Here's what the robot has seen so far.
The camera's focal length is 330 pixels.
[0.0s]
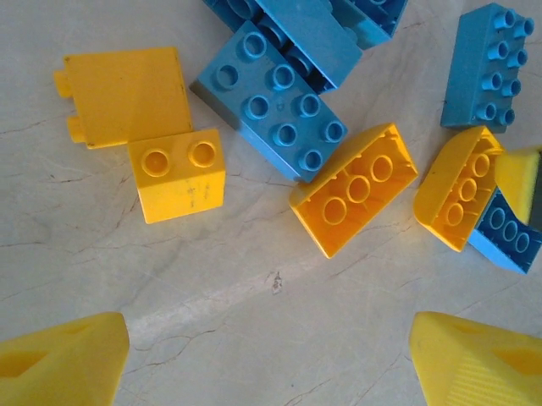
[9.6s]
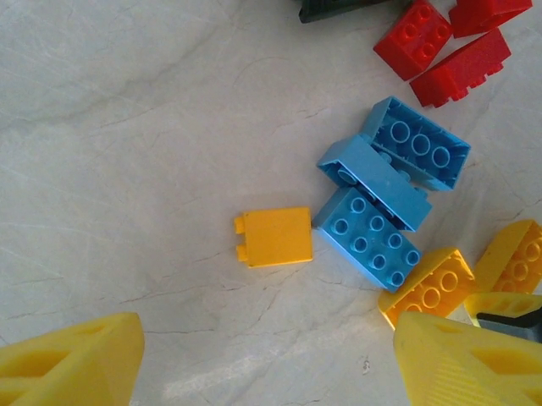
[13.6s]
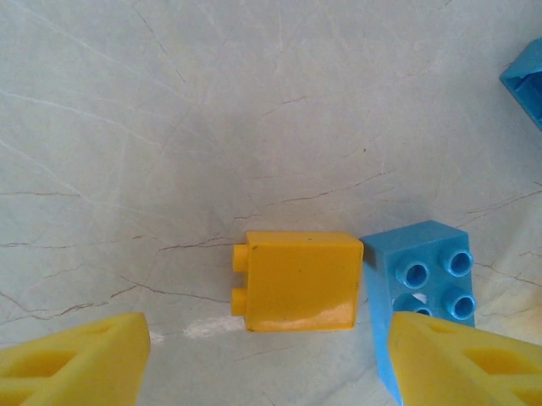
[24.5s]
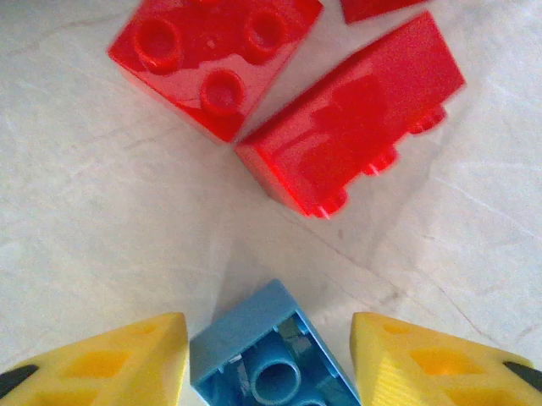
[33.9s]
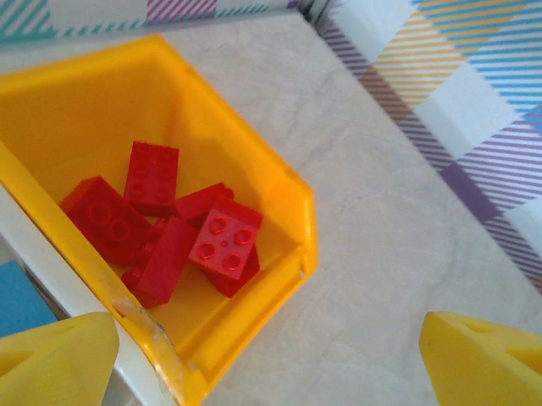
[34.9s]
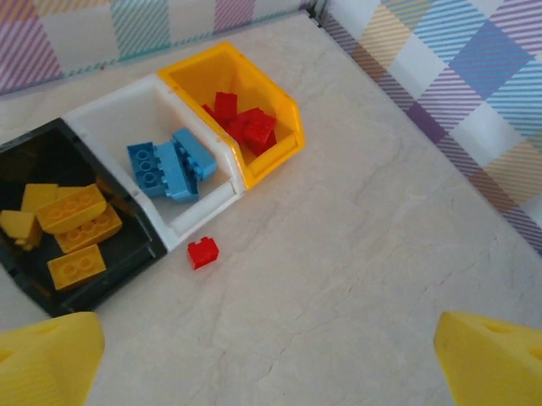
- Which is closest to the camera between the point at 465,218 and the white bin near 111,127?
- The white bin near 111,127.
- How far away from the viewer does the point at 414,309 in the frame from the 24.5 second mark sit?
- 11.9 cm.
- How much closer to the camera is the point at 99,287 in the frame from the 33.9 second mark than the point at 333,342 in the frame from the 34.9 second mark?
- 26.3 cm.
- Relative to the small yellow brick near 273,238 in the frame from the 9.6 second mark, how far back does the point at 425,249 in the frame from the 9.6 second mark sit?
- 4.0 cm.
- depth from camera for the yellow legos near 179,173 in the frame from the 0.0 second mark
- 11.5 cm.
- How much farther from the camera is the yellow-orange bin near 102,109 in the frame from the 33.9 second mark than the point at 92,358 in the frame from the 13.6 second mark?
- 12.7 cm.
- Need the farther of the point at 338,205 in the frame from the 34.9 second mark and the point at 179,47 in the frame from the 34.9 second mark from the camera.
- The point at 179,47 in the frame from the 34.9 second mark.
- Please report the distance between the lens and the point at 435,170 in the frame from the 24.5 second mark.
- 11.2 cm.
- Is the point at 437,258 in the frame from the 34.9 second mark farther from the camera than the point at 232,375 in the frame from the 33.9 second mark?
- Yes.
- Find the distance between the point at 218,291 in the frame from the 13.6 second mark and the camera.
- 12.1 cm.
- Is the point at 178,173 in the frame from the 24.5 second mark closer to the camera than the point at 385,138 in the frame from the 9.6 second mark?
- Yes.
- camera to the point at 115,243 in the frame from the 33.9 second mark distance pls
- 19.1 cm.
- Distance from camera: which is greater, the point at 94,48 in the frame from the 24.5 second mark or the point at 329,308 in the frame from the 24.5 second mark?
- The point at 329,308 in the frame from the 24.5 second mark.
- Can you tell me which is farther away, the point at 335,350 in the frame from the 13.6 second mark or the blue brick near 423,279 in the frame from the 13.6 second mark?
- The point at 335,350 in the frame from the 13.6 second mark.
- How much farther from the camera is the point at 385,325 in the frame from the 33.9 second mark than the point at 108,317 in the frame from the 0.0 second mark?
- 17.9 cm.
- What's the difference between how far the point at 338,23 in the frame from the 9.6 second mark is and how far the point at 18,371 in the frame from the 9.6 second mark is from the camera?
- 14.4 cm.
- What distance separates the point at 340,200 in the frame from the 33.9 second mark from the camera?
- 30.8 cm.
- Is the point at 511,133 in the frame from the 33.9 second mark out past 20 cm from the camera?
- Yes.
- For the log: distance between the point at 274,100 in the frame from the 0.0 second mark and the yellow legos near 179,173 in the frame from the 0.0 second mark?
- 5.0 cm.
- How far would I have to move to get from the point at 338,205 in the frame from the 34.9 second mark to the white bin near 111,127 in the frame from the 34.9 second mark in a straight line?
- 31.7 cm.
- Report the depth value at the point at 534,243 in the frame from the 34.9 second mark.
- 59.3 cm.
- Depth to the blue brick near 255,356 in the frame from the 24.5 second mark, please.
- 8.2 cm.
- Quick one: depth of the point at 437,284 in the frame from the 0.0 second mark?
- 21.5 cm.
